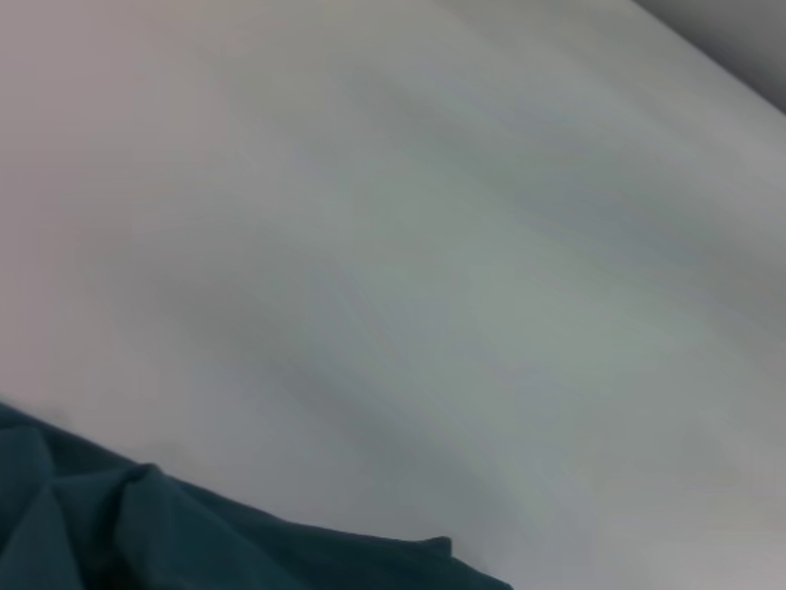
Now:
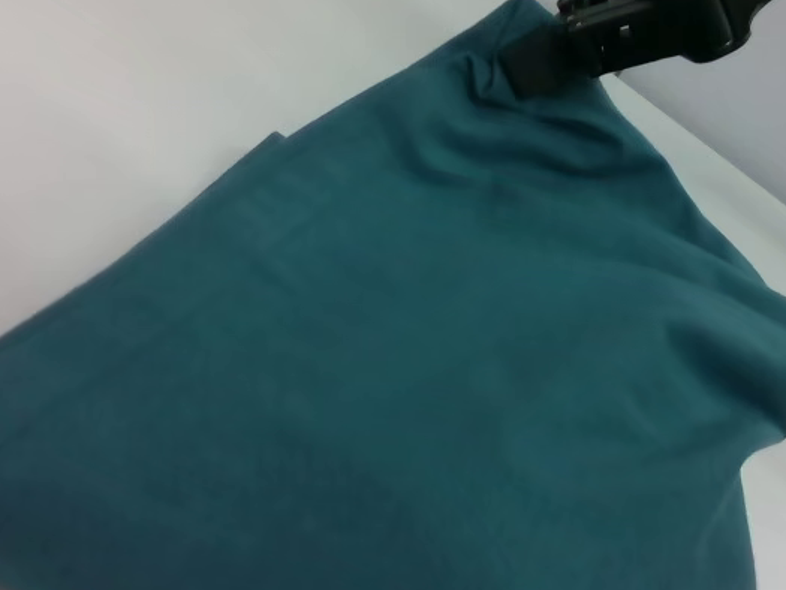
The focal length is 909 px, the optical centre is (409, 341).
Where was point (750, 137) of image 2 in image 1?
[715, 10]
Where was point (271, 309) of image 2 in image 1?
out of view
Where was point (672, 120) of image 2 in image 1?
[609, 1]
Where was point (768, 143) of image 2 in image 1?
[739, 17]
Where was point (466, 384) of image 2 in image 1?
out of view
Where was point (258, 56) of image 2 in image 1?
out of view
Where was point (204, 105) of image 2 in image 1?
out of view
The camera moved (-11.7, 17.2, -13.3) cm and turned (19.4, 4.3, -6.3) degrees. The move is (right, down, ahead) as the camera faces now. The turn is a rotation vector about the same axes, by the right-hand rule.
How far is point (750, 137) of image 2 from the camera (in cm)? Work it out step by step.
Match in image 1: (715, 10)
Lens distortion: small
With the camera's turn undone = (715, 10) rotated by (-19.4, -4.3, 6.3) degrees = (641, 363)
Parallax in y = 363 - 137 = 226 px
Pixels from centre = 363 - 341 = 22 px
Depth = (focal length * move down - pixels from centre * move ahead) / parallax = (909 * 17.2 - 22 * (-13.3)) / 226 = (15634.8 - (-292.6)) / 226 = 15927.4 / 226 = 70.5 cm
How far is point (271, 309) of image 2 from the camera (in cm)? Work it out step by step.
Match in image 1: out of view, so can't triangulate
Depth by eye ≈ 31.2 cm
